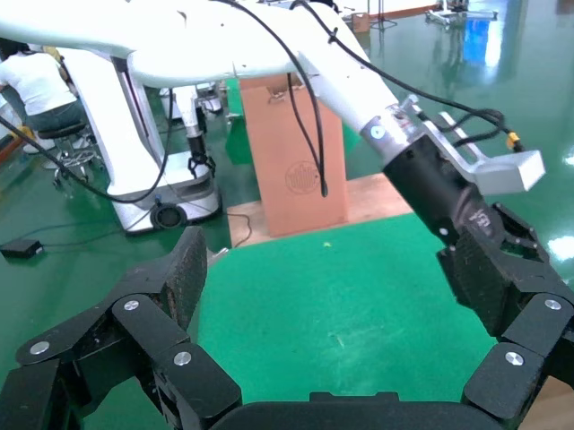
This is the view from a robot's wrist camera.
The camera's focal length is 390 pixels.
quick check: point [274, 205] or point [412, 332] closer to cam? point [412, 332]
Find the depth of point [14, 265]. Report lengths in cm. 83.3 cm
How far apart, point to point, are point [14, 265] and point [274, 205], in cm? 55.2 cm
